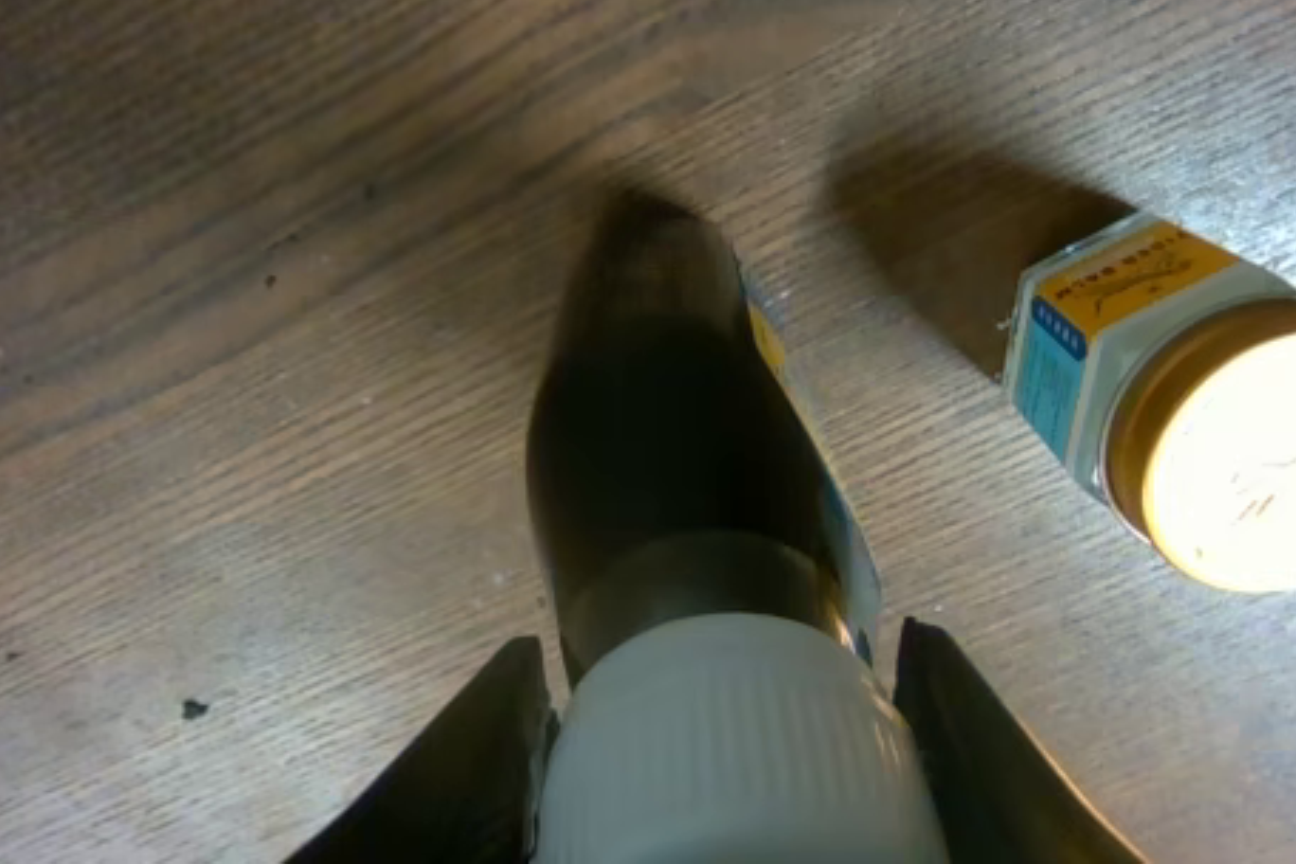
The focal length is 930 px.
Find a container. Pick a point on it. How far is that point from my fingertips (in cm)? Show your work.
Where the fingertips would meet: at (683, 688), depth ≈ 9.5 cm
Container: at (1240, 419), depth ≈ 11.3 cm
Forward = object depth - fingertip depth = 11.3 - 9.5 = 1.8 cm
Right of the fingertips ≈ 6.9 cm
Down from the fingertips ≈ -2.6 cm
Total distance = √(forward² + right² + down²) = √(1.8² + 6.9² + (-2.6)²) = 7.6 cm
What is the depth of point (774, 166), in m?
0.151
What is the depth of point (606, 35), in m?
0.143
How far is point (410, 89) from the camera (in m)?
0.145
